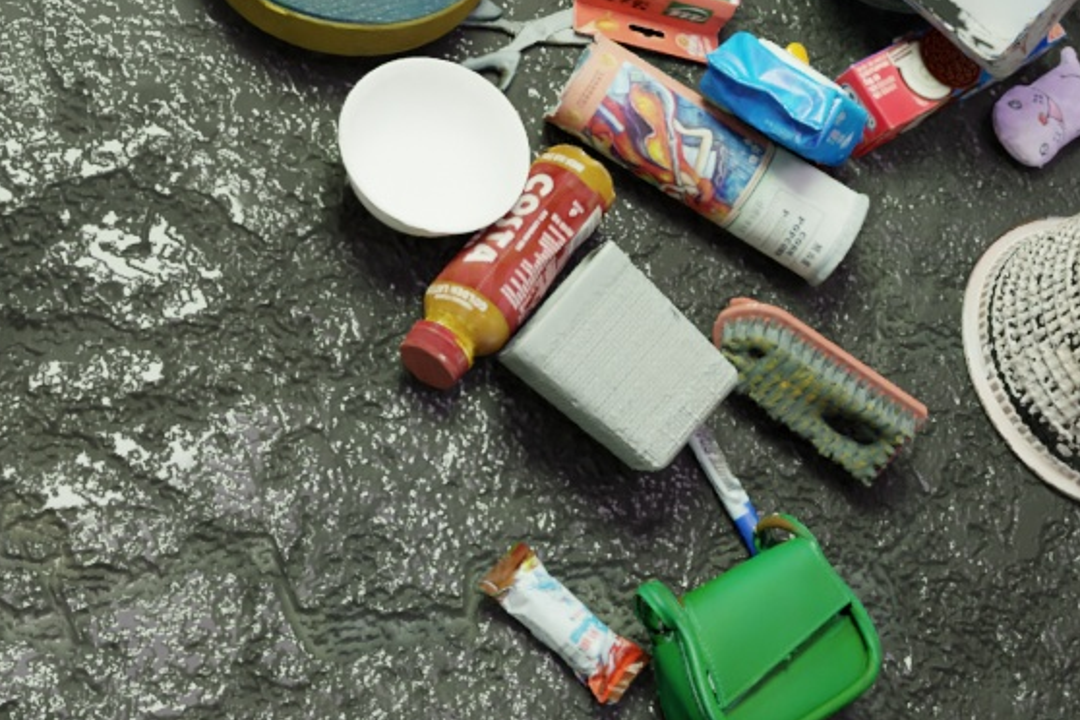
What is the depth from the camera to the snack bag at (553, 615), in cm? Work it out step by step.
Opposite edges: (497, 563), (630, 684)
True size across the view ≈ 10.3 cm
Size in pixels = √((630 - 497)² + (684 - 563)²) = 180 px
Focal length ≈ 1780 px
Distance = focal length × true size / size in pixels = 1780 × 10.3 / 180 = 101.9 cm
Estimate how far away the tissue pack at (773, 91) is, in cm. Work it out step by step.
Opposite edges: (712, 50), (857, 145)
True size across the view ≈ 11.6 cm
Size in pixels = √((857 - 712)² + (145 - 50)²) = 173 px
Distance = focal length × true size / size in pixels = 1780 × 11.6 / 173 = 119.4 cm
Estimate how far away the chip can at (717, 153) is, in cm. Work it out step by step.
Opposite edges: (570, 75), (852, 247)
True size across the view ≈ 22.0 cm
Size in pixels = √((852 - 570)² + (247 - 75)²) = 330 px
Distance = focal length × true size / size in pixels = 1780 × 22.0 / 330 = 118.7 cm
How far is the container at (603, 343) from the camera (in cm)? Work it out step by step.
Opposite edges: (549, 294), (702, 426)
True size across the view ≈ 12.1 cm
Size in pixels = √((702 - 549)² + (426 - 294)²) = 202 px
Distance = focal length × true size / size in pixels = 1780 × 12.1 / 202 = 106.6 cm
